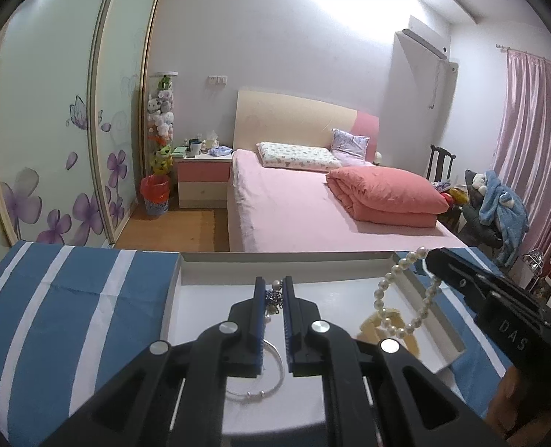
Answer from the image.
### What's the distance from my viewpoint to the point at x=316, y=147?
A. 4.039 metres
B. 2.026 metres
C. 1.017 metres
B. 2.026 metres

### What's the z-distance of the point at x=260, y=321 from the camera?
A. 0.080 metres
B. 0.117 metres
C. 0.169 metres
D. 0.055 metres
A. 0.080 metres

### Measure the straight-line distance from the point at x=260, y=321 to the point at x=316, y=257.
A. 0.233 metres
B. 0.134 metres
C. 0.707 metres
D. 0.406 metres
A. 0.233 metres

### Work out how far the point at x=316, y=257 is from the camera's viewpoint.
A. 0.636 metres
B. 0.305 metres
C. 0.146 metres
B. 0.305 metres

